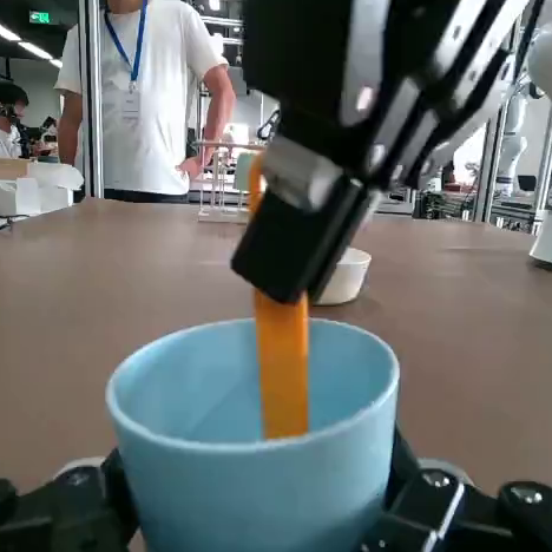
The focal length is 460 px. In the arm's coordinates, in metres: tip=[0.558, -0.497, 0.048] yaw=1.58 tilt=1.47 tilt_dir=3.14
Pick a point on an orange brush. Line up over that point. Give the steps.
Orange brush: at (281, 363)
Spot straight below the gripper: (266, 550)
Gap right in the picture ≈ 0.003 m
Gap up in the picture ≈ -0.017 m, after correcting for the viewing angle (in raw pixels, the point is above the landing spot)
Picture right, in the arm's axes = (cos(yaw), sin(yaw)) = (cos(1.58), sin(1.58)) = (-0.009, 1.000)
Picture up, in the arm's axes = (-sin(yaw), cos(yaw)) = (-1.000, -0.009)
Move = gap right · picture right + gap up · picture up = 0.003 · (-0.009, 1.000) + (-0.017) · (-1.000, -0.009) = (0.017, 0.003) m
Target = tip + move = (0.558, -0.497) + (0.017, 0.003) = (0.575, -0.494) m
Length of the move = √(0.017² + 0.003²) = 0.017 m
Lined up before moving (within 0.02 m)? 0.017 < 0.02, so yes
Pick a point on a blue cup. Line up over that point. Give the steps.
Blue cup: at (253, 458)
Spot straight below the gripper: (266, 550)
Gap right in the picture ≈ 0.000 m
Gap up in the picture ≈ -0.067 m, after correcting for the viewing angle (in raw pixels, the point is above the landing spot)
Picture right, in the arm's axes = (cos(yaw), sin(yaw)) = (cos(1.58), sin(1.58)) = (-0.009, 1.000)
Picture up, in the arm's axes = (-sin(yaw), cos(yaw)) = (-1.000, -0.009)
Move = gap right · picture right + gap up · picture up = 0.000 · (-0.009, 1.000) + (-0.067) · (-1.000, -0.009) = (0.067, 0.001) m
Target = tip + move = (0.558, -0.497) + (0.067, 0.001) = (0.625, -0.496) m
Length of the move = √(0.067² + 0.001²) = 0.067 m
Lined up before moving (within 0.02 m)? 0.067 ≥ 0.02, so no
